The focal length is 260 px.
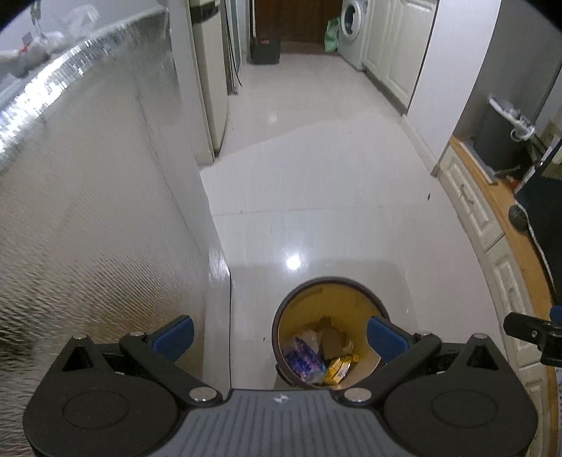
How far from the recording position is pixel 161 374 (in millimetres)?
68

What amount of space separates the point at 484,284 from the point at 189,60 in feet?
4.591

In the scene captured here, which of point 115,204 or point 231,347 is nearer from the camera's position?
point 115,204

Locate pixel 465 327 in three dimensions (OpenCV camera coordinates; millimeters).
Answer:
(667, 253, 746)

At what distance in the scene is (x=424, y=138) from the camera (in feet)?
3.728

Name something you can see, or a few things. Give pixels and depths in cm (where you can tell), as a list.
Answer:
- foil-covered panel (87,210): 13.0 cm
- washing machine (353,30)
- round brown bin (299,293): 54.7 cm

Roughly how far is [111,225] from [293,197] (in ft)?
2.913

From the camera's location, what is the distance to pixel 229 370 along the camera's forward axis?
692 millimetres

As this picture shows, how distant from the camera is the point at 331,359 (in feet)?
2.113

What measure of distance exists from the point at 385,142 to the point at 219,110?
2.833ft

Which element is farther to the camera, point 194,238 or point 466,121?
point 466,121

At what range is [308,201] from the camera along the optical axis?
1000 millimetres

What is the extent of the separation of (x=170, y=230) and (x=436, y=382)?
293 mm

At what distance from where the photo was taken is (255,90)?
4.903 ft

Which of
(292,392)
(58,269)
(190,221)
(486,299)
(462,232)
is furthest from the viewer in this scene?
(462,232)

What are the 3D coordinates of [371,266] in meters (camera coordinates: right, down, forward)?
(0.312, 0.033, 0.865)

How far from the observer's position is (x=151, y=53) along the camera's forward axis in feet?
0.618

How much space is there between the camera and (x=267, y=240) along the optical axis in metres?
0.908
